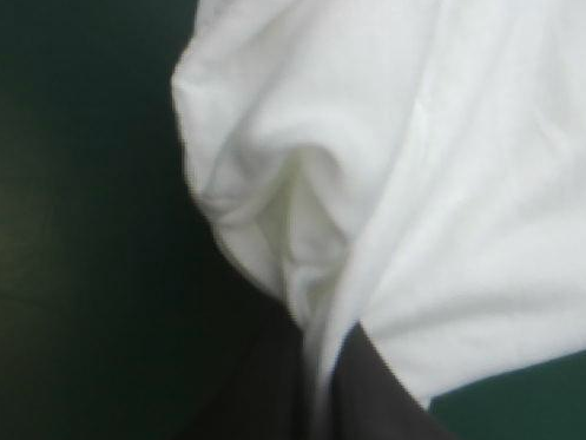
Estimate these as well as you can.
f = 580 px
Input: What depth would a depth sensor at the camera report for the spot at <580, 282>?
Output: 6.2 inches
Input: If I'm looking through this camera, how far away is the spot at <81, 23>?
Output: 5.5 inches
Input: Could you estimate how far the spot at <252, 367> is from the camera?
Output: 3.6 inches
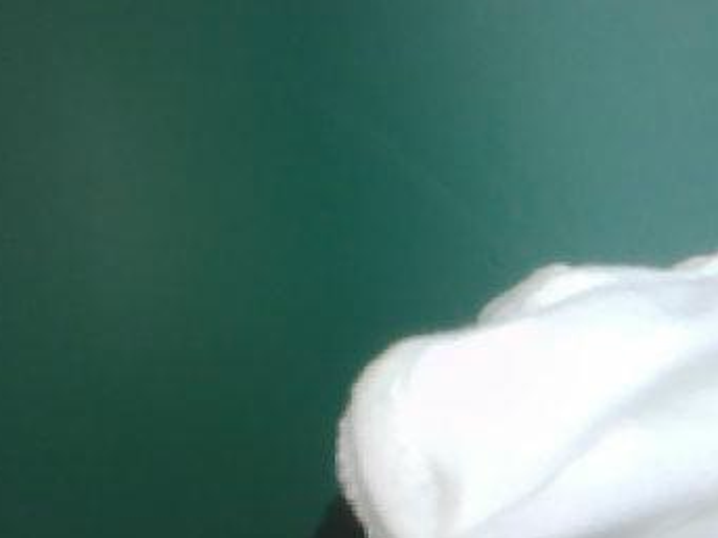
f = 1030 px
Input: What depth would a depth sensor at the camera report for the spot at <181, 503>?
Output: 9.9 inches
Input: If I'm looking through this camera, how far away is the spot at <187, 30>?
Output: 11.5 inches
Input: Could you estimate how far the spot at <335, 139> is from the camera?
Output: 10.6 inches
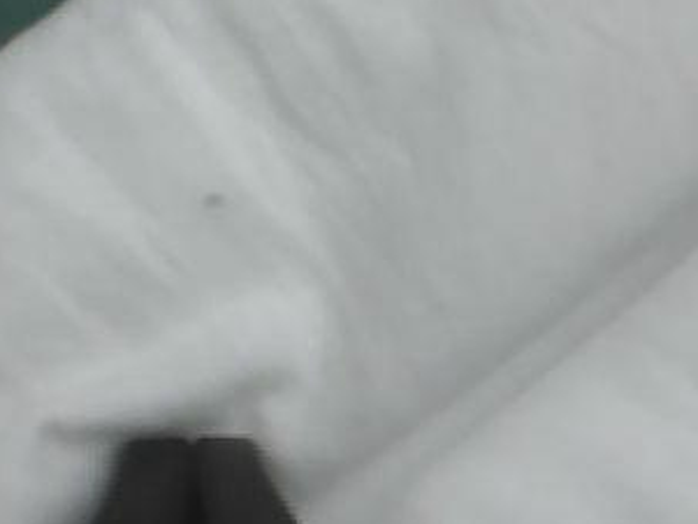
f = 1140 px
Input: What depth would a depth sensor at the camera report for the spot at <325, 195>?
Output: 4.9 inches
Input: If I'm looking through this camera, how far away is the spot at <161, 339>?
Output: 4.5 inches
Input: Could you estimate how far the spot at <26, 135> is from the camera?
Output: 4.5 inches
